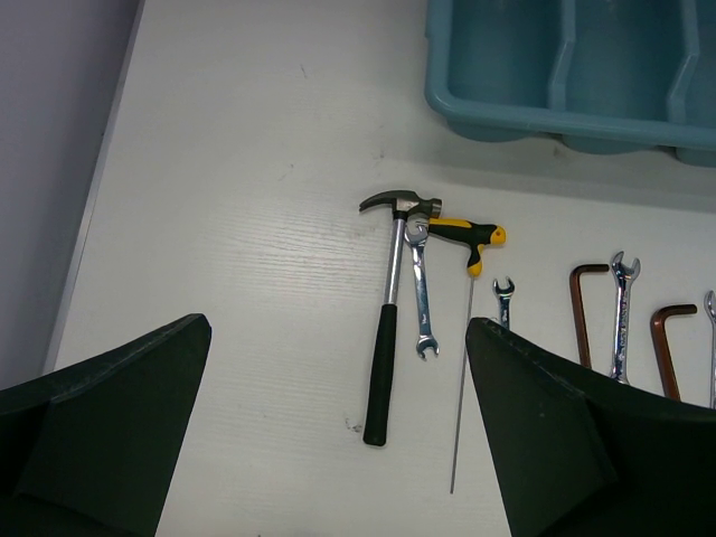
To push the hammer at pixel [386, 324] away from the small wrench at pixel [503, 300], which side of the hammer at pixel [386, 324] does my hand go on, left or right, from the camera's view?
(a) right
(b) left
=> (a)
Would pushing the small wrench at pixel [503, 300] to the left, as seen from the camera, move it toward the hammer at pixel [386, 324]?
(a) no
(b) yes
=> (b)
